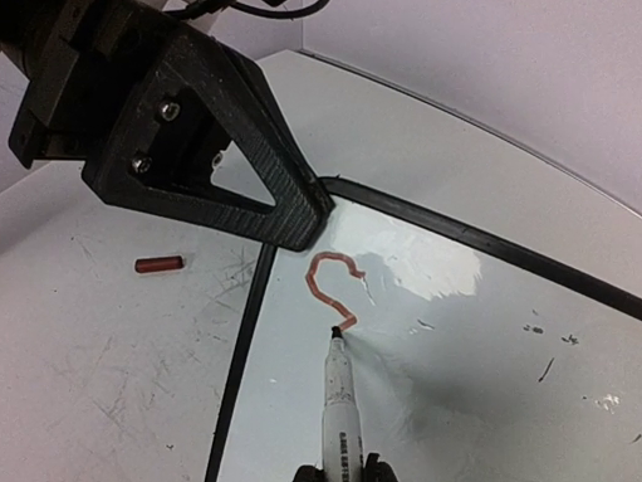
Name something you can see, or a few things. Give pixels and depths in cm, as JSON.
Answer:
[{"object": "short reddish hooked stroke", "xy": [312, 278], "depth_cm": 14.0}, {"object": "white marker", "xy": [341, 403], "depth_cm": 10.6}]

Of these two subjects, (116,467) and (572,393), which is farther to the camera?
(116,467)

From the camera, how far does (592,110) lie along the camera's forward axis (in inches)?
17.14

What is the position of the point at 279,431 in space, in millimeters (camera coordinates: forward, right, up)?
(147, -16, -69)

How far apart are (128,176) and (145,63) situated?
0.125 ft

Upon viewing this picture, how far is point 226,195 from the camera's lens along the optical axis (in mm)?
155

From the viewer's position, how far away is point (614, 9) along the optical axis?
1.144ft

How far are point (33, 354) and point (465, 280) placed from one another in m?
0.344

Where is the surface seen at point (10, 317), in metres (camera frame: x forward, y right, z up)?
(0.322, -0.286, -0.066)

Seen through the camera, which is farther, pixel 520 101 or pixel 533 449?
pixel 520 101

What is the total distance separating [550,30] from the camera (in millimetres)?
422

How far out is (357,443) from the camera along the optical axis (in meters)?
0.093

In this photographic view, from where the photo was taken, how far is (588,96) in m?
0.429

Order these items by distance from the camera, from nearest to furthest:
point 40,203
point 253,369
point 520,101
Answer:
point 253,369 → point 40,203 → point 520,101

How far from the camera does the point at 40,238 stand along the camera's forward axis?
39.1 centimetres

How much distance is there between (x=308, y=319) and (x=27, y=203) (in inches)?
18.04

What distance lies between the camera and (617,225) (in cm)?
40.2

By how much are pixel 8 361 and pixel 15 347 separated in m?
0.014
